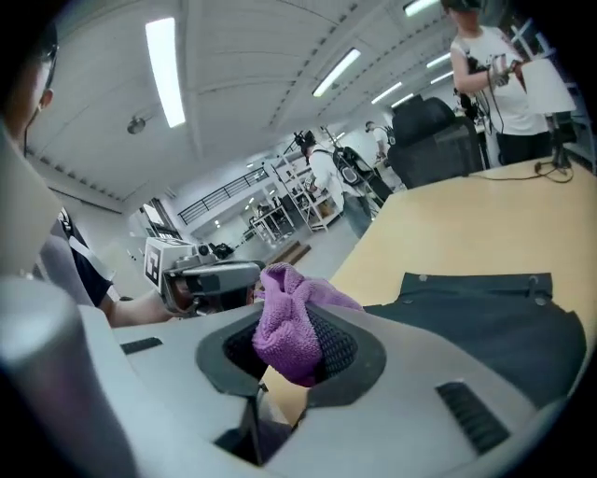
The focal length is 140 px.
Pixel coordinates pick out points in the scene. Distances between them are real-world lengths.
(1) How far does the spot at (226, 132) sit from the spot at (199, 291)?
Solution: about 127.2 inches
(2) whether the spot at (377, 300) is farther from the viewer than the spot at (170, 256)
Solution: yes
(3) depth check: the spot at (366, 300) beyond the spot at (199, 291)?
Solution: yes
